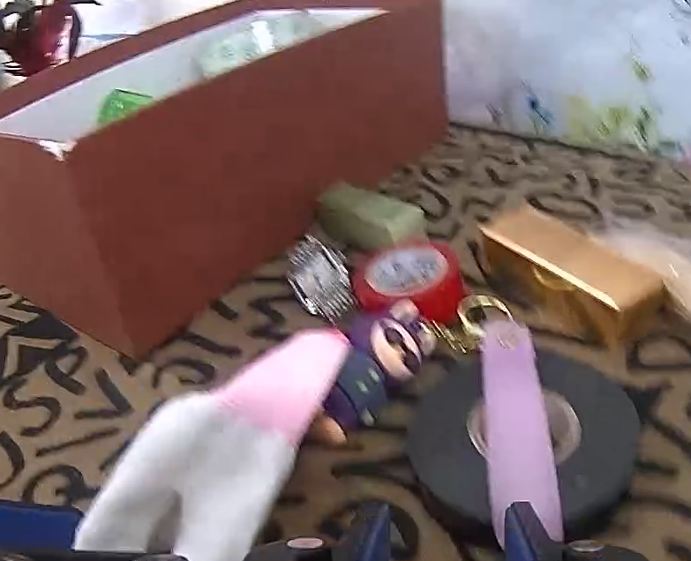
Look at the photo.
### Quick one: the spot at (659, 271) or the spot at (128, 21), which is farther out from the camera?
the spot at (128, 21)

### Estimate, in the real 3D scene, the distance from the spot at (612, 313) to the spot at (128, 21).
727 millimeters

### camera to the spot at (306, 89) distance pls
338 millimeters

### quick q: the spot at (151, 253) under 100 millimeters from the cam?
no

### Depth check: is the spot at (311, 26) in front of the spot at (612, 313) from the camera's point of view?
no

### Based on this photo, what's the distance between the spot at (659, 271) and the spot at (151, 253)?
222 millimeters

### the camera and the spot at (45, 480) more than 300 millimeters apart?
no

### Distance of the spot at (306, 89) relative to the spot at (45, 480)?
227 millimeters

